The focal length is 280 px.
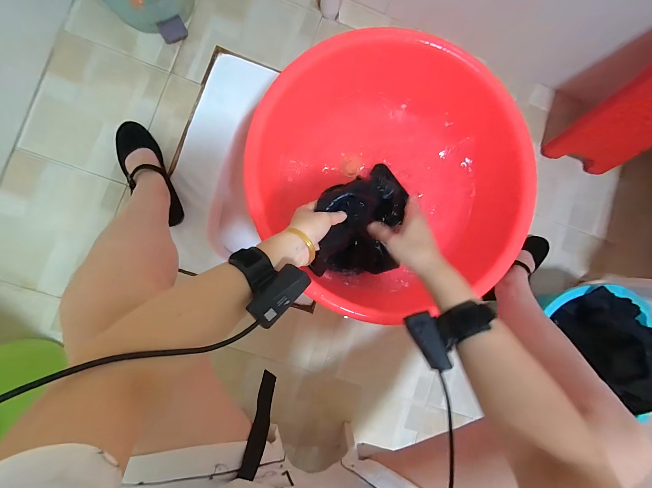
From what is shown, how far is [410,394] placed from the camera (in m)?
0.760

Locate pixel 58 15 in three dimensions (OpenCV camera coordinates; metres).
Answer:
(-0.609, -0.521, 0.635)

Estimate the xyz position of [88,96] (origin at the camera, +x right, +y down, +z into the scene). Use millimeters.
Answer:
(-569, -355, 670)

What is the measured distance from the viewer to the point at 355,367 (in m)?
0.731

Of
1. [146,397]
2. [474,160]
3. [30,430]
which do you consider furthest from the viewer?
[474,160]

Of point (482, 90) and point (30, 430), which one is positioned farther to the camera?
point (482, 90)

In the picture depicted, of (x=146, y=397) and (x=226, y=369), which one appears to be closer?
(x=146, y=397)

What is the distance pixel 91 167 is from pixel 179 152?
19.3cm

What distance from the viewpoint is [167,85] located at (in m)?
0.696

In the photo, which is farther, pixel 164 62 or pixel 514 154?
pixel 164 62

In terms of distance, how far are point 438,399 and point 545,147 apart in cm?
78.5

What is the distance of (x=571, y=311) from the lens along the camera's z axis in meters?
0.674

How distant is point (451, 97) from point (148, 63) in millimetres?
747

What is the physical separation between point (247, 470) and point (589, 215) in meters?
1.094

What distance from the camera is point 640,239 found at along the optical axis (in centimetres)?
79.0

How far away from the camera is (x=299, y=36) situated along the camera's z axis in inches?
29.20

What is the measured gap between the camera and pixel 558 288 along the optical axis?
0.794m

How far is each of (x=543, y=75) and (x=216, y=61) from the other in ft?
2.953

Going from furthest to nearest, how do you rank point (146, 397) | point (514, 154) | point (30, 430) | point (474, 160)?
point (474, 160) > point (514, 154) > point (146, 397) > point (30, 430)

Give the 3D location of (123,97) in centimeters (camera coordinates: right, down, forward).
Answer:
(-49.2, -35.6, 67.7)

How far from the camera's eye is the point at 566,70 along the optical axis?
0.751 meters

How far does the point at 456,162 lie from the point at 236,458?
29.27 inches

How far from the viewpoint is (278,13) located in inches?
29.30
